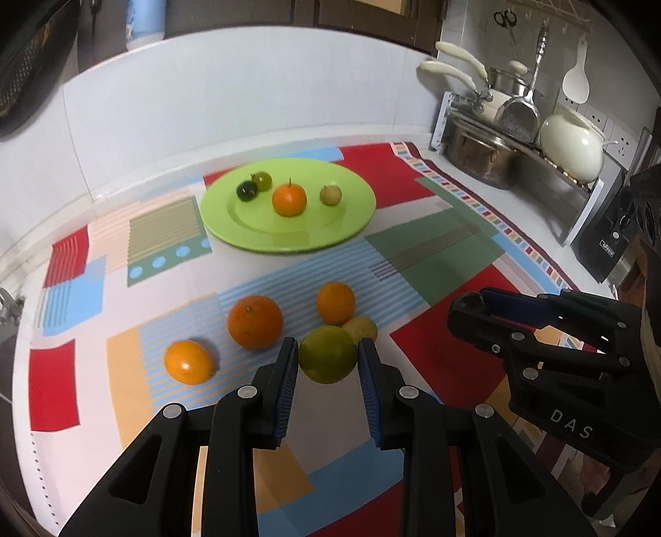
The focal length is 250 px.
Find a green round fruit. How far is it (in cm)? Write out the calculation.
Position in the image: (329, 353)
Endpoints: (307, 375), (348, 334)
Apparent size = √((348 - 307)² + (375 - 334)²) = 58 px
Real size ≈ 2.7 cm
Depth = focal length × real size / apparent size = 250 × 2.7 / 58 = 11.6 cm
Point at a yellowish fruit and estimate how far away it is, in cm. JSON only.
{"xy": [361, 327], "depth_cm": 17.7}
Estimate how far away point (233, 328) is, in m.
0.165
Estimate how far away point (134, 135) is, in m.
0.229
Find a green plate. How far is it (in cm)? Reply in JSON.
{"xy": [251, 224], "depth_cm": 27.2}
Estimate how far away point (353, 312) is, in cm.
19.4
